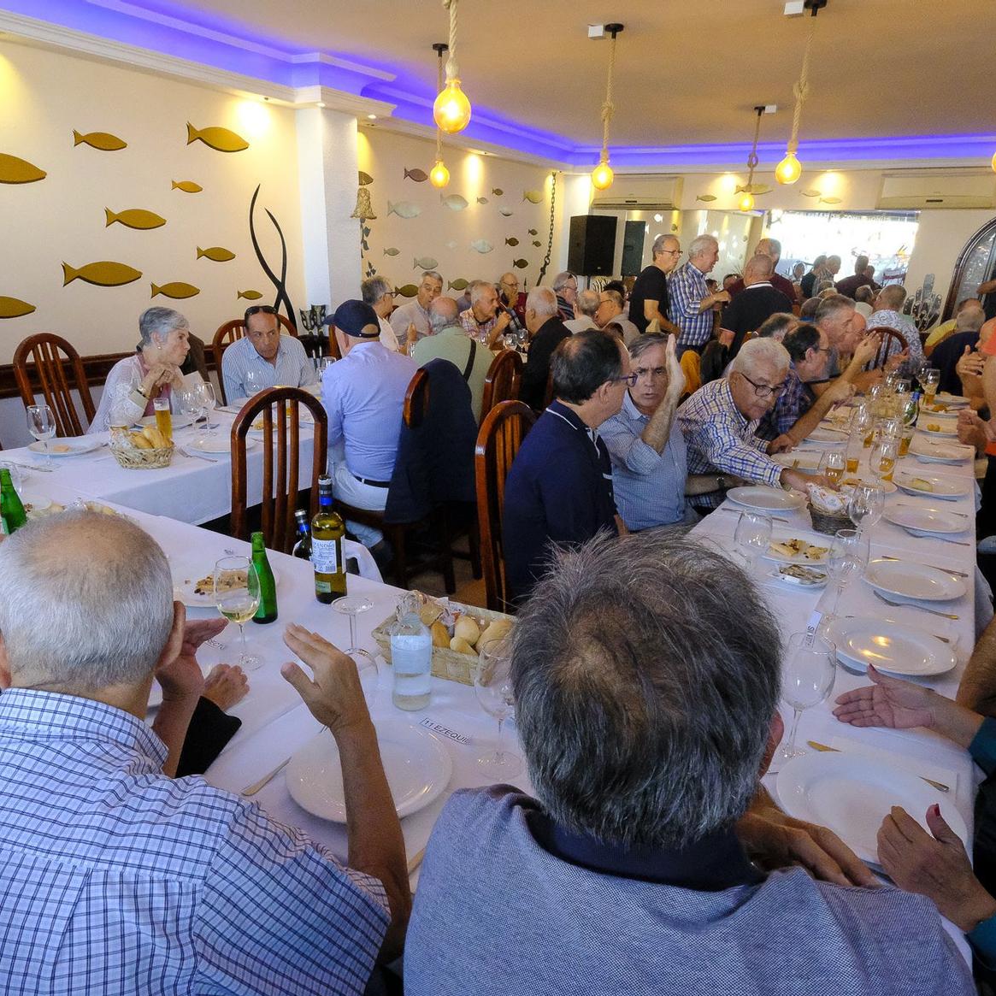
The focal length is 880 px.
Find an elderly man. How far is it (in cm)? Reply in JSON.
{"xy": [563, 460], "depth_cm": 207.9}
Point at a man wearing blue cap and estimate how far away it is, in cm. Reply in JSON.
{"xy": [363, 412], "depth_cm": 304.4}
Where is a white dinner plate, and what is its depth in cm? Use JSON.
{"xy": [859, 797], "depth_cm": 125.8}
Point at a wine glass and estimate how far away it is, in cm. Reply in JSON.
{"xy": [495, 698], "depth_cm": 132.7}
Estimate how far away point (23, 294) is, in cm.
425.2
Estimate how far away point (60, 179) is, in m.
4.284
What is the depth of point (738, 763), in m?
0.825
